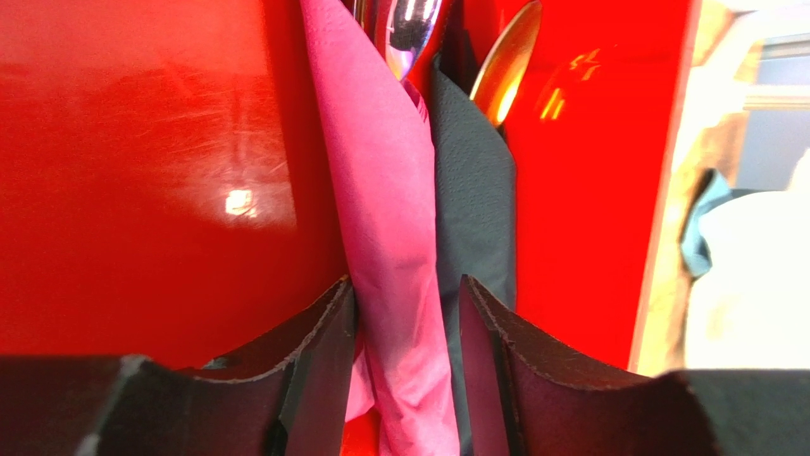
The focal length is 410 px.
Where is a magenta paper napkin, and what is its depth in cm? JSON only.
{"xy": [375, 125], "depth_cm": 12.0}
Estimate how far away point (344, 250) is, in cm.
14.7
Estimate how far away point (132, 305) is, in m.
0.10
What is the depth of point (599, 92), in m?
0.16
